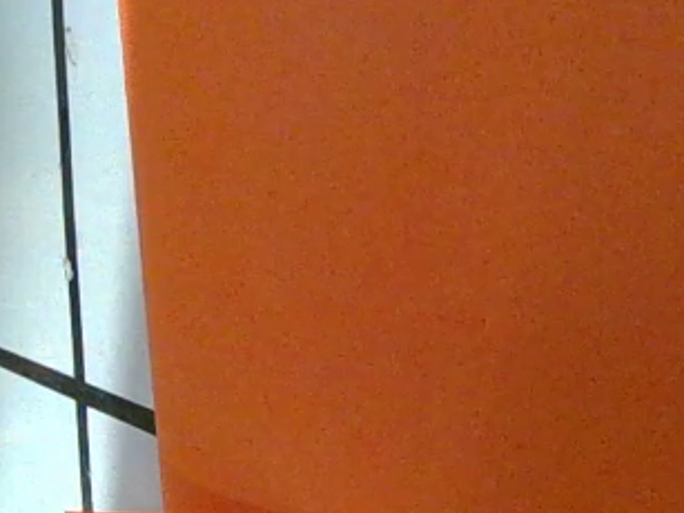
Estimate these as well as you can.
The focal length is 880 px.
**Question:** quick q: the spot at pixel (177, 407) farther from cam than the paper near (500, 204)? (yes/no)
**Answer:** yes

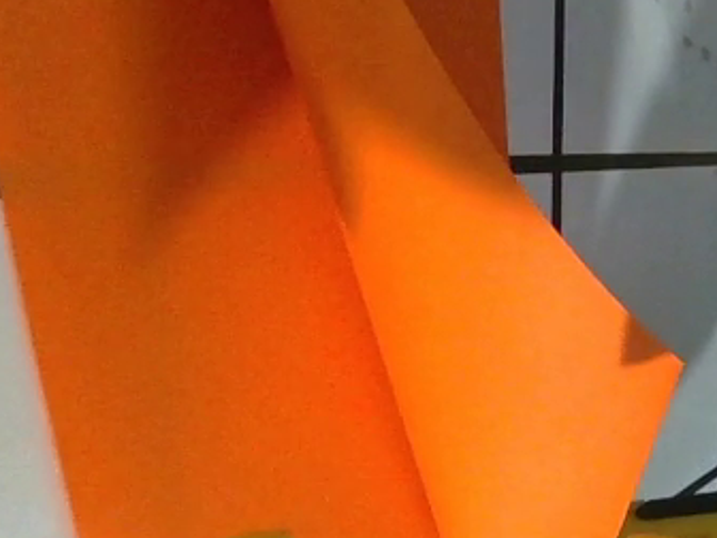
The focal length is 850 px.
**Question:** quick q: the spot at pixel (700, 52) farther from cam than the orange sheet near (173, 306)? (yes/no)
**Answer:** yes

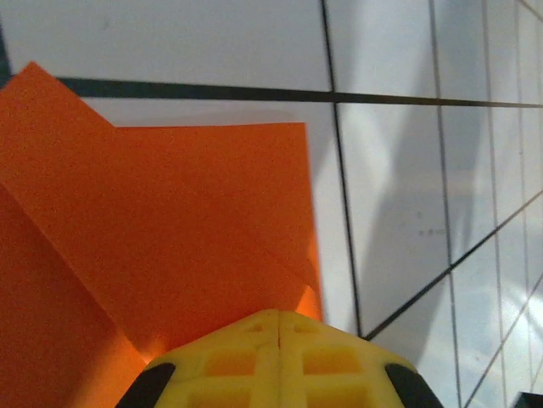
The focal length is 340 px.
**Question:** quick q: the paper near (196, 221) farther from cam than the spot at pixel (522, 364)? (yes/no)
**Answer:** no

